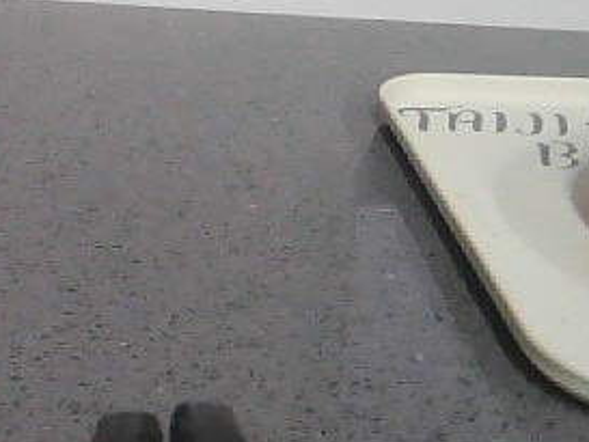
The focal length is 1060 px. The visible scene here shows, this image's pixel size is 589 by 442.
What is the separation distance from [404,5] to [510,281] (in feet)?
1.160

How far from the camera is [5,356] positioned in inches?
11.89

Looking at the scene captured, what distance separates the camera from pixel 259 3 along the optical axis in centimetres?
67.8

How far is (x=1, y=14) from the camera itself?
0.603 metres

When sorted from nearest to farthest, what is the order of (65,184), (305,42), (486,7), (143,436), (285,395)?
(143,436) → (285,395) → (65,184) → (305,42) → (486,7)

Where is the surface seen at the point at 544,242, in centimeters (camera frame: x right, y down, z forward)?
(9.1, 0.8, 40.8)

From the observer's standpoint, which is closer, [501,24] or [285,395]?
[285,395]

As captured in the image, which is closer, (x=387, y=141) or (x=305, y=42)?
(x=387, y=141)

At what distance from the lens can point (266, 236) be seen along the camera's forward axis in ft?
1.294

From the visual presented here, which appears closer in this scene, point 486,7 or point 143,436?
point 143,436

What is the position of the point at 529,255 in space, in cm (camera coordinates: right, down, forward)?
(8.3, 1.2, 39.7)

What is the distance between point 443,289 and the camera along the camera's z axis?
374 mm

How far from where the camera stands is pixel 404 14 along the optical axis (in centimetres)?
69.5

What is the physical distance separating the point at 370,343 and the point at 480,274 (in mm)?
61

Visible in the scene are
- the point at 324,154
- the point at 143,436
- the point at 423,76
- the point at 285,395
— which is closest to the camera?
the point at 143,436

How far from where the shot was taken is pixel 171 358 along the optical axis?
0.314 m

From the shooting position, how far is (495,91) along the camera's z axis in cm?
55.0

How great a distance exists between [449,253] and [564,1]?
365mm

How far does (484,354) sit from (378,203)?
0.351ft

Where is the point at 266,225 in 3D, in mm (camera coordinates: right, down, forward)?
(-10, 2, 402)

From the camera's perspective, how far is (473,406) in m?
0.315

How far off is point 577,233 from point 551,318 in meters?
0.068

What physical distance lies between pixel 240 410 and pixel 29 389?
59mm
